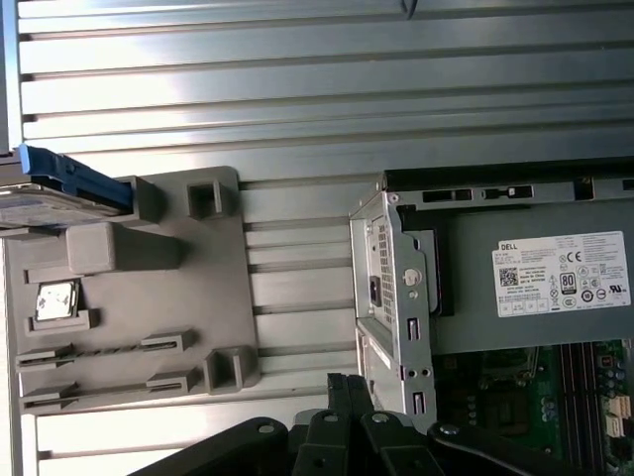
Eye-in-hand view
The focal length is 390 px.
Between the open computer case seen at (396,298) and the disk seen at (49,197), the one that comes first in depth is the open computer case.
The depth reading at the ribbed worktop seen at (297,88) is 38.0 cm.
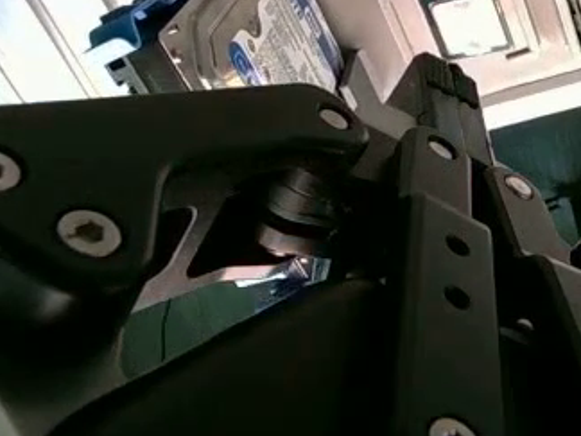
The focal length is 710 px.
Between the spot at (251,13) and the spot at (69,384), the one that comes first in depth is the spot at (69,384).
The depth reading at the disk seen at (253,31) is 26.9 cm.
